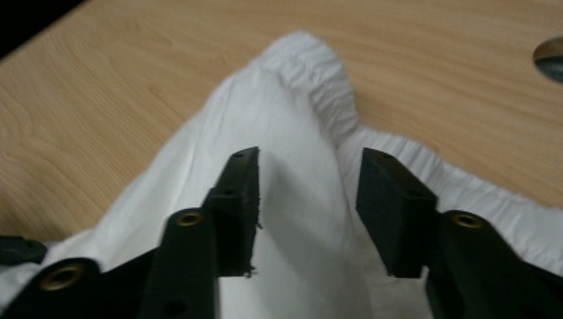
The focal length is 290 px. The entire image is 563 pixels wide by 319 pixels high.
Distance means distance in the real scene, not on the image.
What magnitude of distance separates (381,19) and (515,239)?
0.20 m

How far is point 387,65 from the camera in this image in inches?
8.65

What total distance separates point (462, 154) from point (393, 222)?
0.403 feet

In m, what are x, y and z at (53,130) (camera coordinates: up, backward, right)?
(0.027, -0.275, -0.218)

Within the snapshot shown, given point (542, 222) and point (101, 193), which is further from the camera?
point (101, 193)

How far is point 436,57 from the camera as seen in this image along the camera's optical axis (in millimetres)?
213

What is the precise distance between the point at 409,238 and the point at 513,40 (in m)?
0.22

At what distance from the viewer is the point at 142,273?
62 mm

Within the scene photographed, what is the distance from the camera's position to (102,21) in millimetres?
385

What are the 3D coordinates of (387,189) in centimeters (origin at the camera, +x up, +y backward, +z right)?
(-0.8, -7.8, 2.9)

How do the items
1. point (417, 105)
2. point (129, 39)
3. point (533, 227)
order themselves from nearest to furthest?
point (533, 227)
point (417, 105)
point (129, 39)

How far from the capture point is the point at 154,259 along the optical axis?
5.6cm

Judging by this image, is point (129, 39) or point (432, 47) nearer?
point (432, 47)

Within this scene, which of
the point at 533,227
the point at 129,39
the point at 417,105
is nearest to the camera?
the point at 533,227

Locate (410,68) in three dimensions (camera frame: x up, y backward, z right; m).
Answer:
(0.067, -0.213, 0.096)

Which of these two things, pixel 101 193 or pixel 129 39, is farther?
pixel 129 39

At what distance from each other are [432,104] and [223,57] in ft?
0.60

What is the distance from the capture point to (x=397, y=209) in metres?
0.07

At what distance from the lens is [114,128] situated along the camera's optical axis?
255mm

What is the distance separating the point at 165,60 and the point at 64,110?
114 millimetres

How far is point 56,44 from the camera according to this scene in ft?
1.26

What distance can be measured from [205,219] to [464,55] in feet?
0.74

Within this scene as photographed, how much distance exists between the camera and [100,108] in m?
0.28
